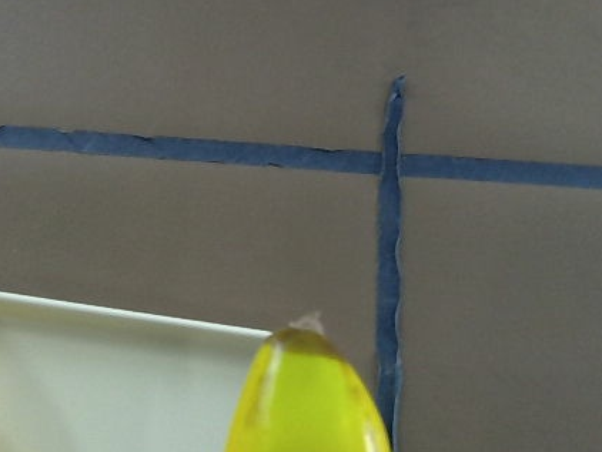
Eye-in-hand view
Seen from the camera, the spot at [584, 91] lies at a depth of 11.4 inches.
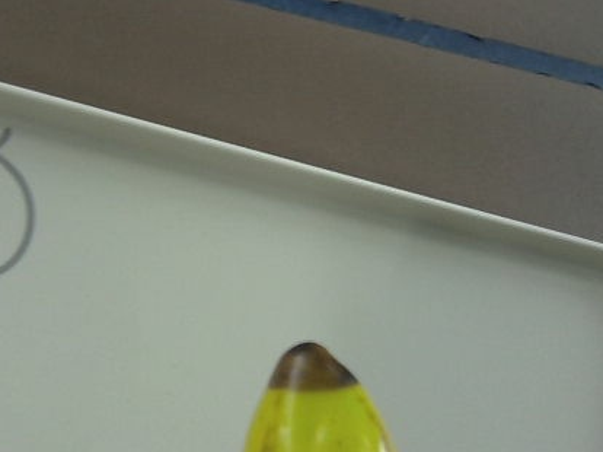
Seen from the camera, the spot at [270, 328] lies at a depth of 9.0 inches.
